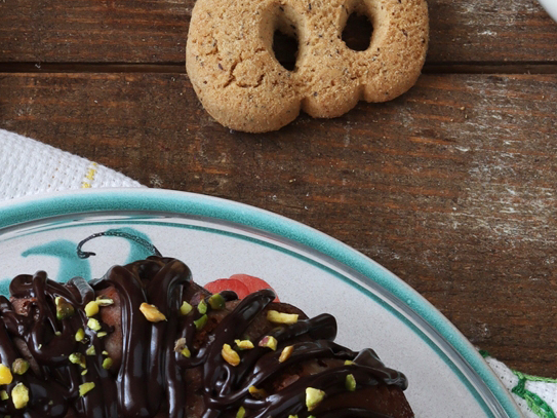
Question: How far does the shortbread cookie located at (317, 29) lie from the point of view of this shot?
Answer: Roughly 26.9 in.

